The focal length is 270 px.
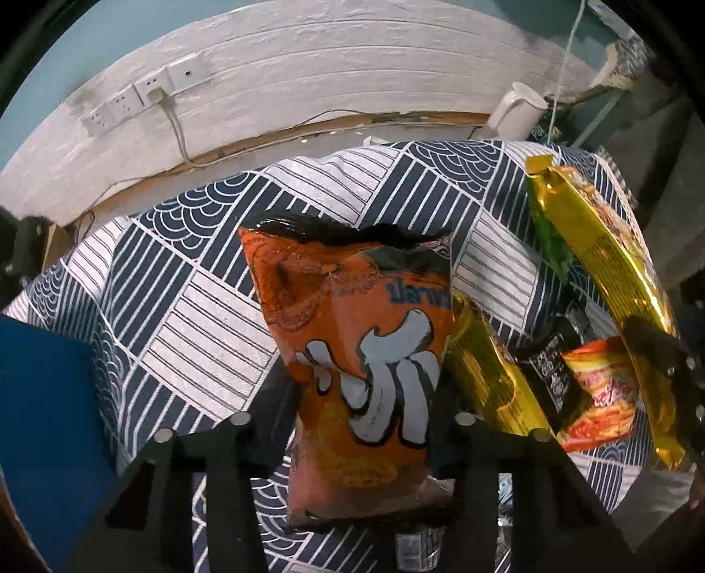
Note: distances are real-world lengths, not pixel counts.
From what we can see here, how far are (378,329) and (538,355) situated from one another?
0.14 meters

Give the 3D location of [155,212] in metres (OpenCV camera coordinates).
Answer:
(-0.137, -0.059, 0.147)

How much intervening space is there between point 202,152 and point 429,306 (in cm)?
75.8

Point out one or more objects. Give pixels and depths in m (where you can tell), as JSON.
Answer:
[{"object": "small red packet", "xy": [604, 397]}, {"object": "orange snack bag", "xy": [353, 331], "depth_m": 0.082}]

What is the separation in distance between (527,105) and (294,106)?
2.017 ft

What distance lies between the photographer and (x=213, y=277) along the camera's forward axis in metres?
0.15

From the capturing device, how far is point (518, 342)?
173 mm

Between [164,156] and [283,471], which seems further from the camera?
[164,156]

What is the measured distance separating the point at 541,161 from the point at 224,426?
18.0 cm

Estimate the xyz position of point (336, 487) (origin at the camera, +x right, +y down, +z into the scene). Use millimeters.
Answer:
(-5, 65, 76)

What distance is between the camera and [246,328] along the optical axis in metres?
0.15

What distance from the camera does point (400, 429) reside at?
0.08 metres

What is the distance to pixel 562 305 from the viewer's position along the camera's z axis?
6.19 inches

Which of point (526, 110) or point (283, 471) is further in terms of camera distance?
point (526, 110)

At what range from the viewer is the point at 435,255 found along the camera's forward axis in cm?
10.4

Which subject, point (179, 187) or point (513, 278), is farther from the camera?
point (179, 187)

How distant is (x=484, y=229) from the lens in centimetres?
18.4

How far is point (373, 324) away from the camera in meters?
0.08
